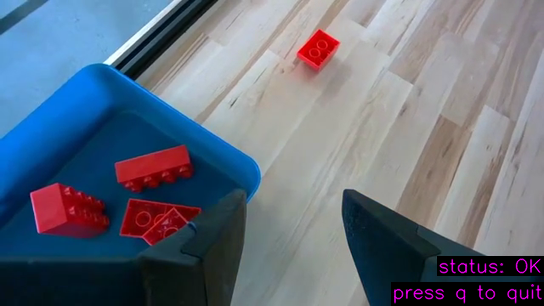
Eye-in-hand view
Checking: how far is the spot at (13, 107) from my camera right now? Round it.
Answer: ~119cm.
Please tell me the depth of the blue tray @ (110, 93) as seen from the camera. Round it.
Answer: ~27cm.
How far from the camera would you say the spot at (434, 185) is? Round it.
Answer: ~30cm.
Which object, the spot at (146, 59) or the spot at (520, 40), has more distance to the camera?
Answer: The spot at (520, 40).
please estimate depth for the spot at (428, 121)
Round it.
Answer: ~33cm.
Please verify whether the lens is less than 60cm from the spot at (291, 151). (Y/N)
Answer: Y.
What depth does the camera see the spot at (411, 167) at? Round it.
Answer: ~31cm.
